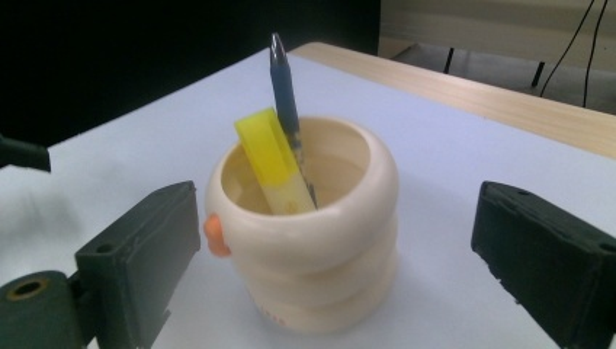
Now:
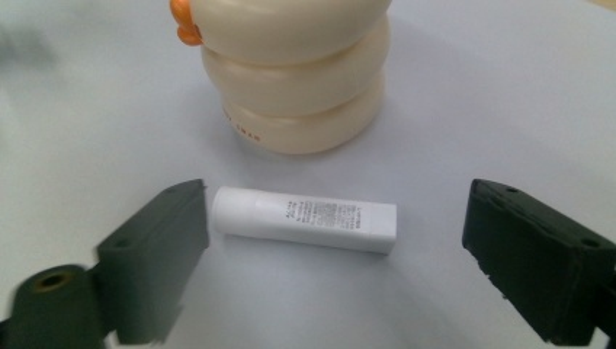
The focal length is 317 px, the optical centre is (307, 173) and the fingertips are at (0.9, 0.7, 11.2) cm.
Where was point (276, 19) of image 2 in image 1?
[299, 243]
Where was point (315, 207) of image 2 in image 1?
out of view
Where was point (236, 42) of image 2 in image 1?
[261, 259]
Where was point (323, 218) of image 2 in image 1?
out of view
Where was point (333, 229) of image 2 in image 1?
out of view
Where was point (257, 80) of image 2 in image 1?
[282, 279]
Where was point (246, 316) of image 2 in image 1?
out of view
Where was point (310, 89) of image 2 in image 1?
[332, 286]
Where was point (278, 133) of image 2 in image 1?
[302, 318]
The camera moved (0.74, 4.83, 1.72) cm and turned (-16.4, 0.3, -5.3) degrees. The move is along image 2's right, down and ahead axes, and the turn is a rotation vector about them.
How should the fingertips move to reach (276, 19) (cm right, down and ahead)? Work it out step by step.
Same point in image 1: (299, 243)
Lens distortion: small
Without the rotation = (299, 243) rotated by (16.4, -0.3, 5.3) degrees = (295, 150)
Parallax in y = 150 − 19 = 131 px
Pixels from centre = 150 − 173 = -23 px
Depth = (focal length × move down − pixels from centre × move ahead) ÷ parallax = (317 × 4.83 − (-23) × 1.72) ÷ 131 = (1531.11 − (-39.56)) ÷ 131 = 1570.67 ÷ 131 = 12.0 cm
Right of the camera = (x − centre x) × depth ÷ focal length = (276 − 307) × 12.0 ÷ 317 = -1.2 cm
Down from the camera = (y − centre y) × depth ÷ focal length = (19 − 173) × 12.0 ÷ 317 = -5.8 cm
From the fingertips = (right, down, depth) − fingertips = (-1.2, -5.8, 12.0) − (0.9, 0.7, 11.2) = (-2.1, -6.5, 0.8) cm
Between the fingers? no
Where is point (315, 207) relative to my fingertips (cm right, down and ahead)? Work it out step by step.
Same point in image 1: out of view, so can't triangulate
Depth ≈ 14.9 cm
Right of the camera = (x − centre x) × depth ÷ focal length = (315 − 307) × 14.9 ÷ 317 = 0.4 cm
Down from the camera = (y − centre y) × depth ÷ focal length = (207 − 173) × 14.9 ÷ 317 = 1.6 cm
From the fingertips = (right, down, depth) − fingertips = (0.4, 1.6, 14.9) − (0.9, 0.7, 11.2) = (-0.5, 0.9, 3.7) cm
Between the fingers? no
